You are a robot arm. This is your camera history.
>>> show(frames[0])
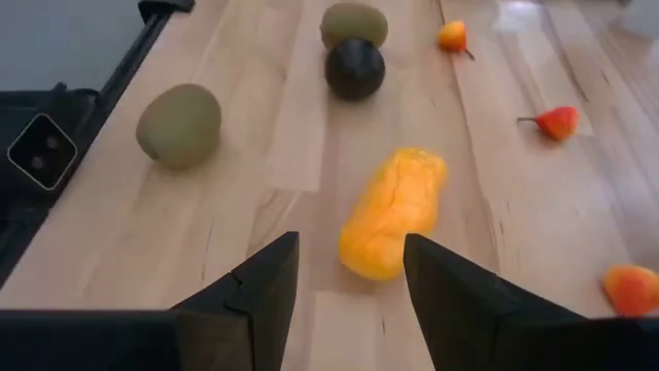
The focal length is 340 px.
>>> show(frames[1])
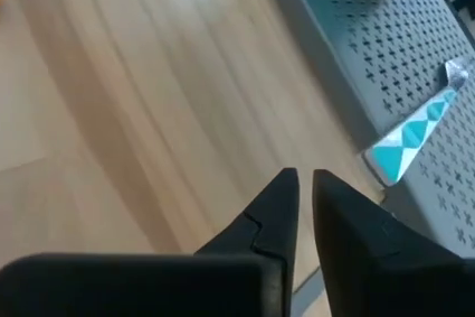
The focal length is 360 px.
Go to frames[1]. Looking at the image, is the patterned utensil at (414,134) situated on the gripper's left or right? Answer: Horizontally, the patterned utensil at (414,134) is offset from the gripper to the right.
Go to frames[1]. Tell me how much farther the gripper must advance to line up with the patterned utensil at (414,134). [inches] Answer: Along the tool axis, the patterned utensil at (414,134) sits beyond the tool tip by 1.7 in.
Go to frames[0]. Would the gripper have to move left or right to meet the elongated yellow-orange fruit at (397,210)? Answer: In the photo, the elongated yellow-orange fruit at (397,210) is found to the right of the gripper.
